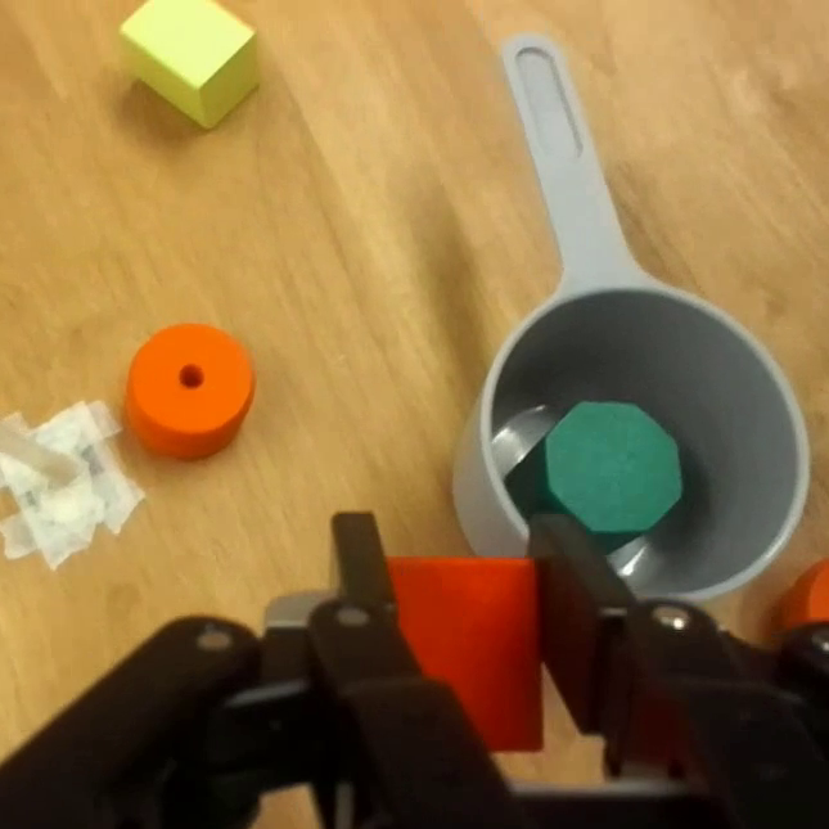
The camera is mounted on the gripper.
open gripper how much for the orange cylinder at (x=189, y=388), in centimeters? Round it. 4 cm
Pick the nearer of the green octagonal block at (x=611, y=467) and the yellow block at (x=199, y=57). the green octagonal block
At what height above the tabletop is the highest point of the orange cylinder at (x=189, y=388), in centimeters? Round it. 2 cm
